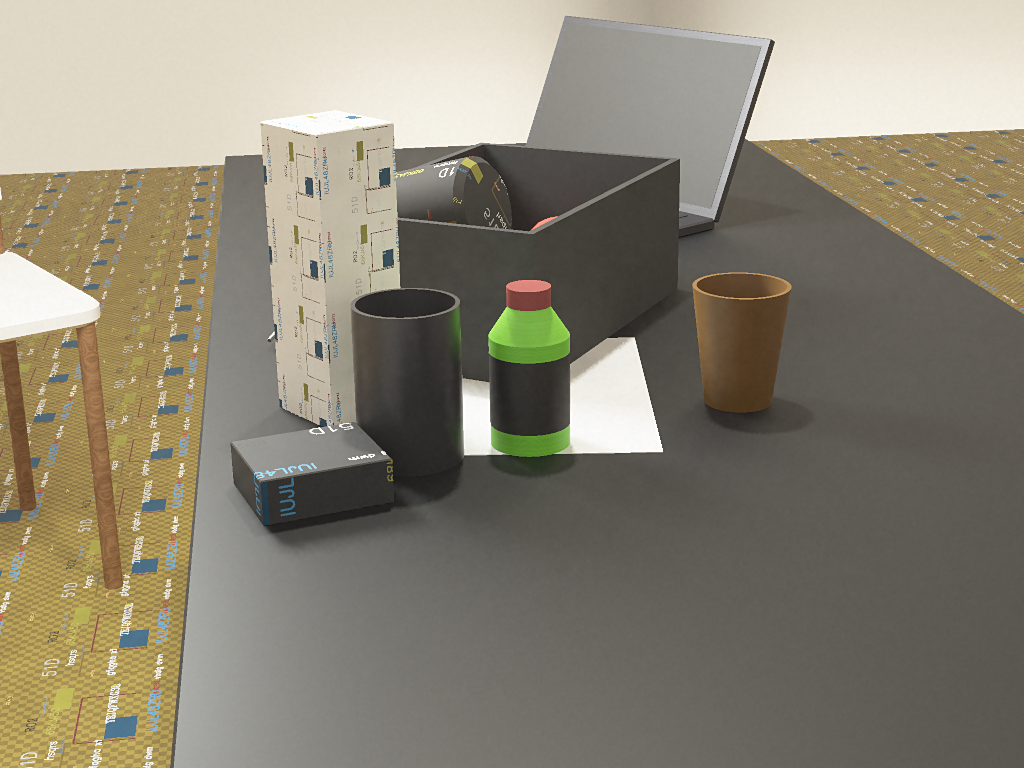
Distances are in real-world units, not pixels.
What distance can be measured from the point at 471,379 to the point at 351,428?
0.196m

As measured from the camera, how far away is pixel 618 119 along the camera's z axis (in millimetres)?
1777

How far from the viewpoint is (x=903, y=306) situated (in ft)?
4.551

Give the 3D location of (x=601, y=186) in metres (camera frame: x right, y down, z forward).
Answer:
(0.082, -0.180, 1.445)

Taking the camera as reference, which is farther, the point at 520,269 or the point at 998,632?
the point at 520,269

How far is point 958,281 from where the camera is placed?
1.459 meters

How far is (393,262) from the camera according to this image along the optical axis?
111.6cm

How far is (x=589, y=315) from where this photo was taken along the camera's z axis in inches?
50.11

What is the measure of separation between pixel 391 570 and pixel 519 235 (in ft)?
1.116

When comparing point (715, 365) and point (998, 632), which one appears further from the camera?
point (715, 365)

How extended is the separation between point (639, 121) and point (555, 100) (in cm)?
14.3

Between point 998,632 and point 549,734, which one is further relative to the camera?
point 998,632

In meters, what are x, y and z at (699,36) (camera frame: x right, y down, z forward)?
(0.202, -0.375, 1.713)

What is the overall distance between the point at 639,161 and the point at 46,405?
215.6 centimetres

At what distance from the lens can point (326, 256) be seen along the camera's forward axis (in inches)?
42.41

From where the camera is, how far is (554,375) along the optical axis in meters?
1.055

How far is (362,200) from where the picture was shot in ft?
3.561

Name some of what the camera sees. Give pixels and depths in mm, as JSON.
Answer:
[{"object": "bottle", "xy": [529, 374], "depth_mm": 1050}, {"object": "box", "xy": [326, 249], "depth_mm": 1076}]
